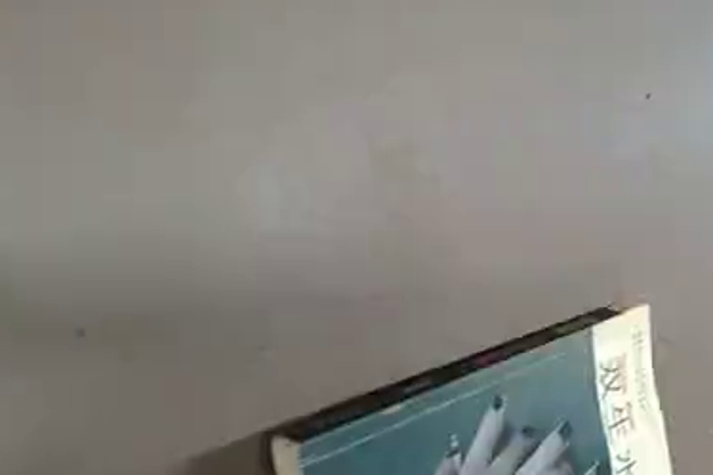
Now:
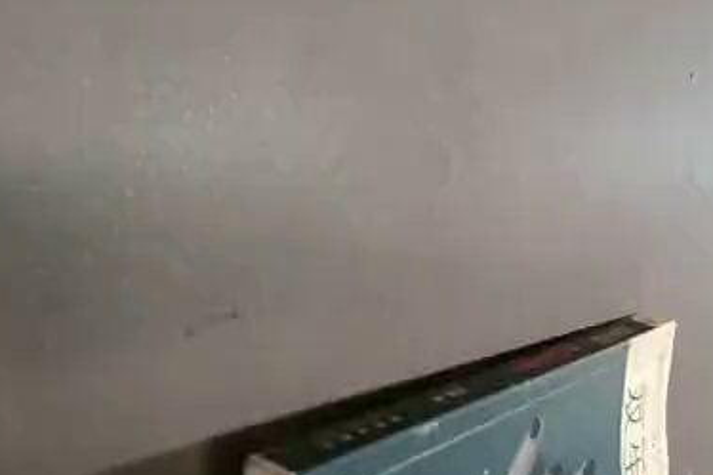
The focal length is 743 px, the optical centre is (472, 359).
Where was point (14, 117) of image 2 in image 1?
[123, 267]
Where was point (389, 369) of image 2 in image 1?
[385, 373]
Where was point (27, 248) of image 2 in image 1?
[139, 335]
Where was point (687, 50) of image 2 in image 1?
[637, 77]
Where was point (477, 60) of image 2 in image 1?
[423, 148]
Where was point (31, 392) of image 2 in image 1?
[151, 412]
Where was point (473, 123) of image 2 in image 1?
[427, 192]
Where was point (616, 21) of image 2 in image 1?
[553, 79]
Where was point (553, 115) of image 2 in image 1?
[501, 167]
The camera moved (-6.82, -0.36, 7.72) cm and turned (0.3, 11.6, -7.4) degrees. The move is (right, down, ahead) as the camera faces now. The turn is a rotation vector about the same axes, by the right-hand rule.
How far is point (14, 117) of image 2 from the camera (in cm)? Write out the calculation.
In image 1: (123, 267)
Lens distortion: small
Without the rotation = (123, 267) rotated by (-0.3, -11.6, 7.4) degrees = (-65, 199)
Disparity in y = 199 − 117 = 82 px
Pixels from centre = 199 − 359 = -160 px
Depth = (focal length × move down − pixels from centre × move ahead) / disparity = (743 × (-0.36) − (-160) × 7.72) / 82 = (-267.48 − (-1235.2)) / 82 = 967.72 / 82 = 11.8 cm
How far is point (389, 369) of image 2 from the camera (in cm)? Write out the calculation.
In image 1: (385, 373)
Lens distortion: small
Without the rotation = (385, 373) rotated by (-0.3, -11.6, 7.4) degrees = (226, 356)
Disparity in x = 226 − 389 = -163 px
Pixels from centre = 226 − 472 = -246 px
Depth = (focal length × move right − pixels from centre × move ahead) / disparity = (743 × (-6.82) − (-246) × 7.72) / (-163) = (-5067.26 − (-1899.12)) / (-163) = -3168.14 / (-163) = 19.4 cm
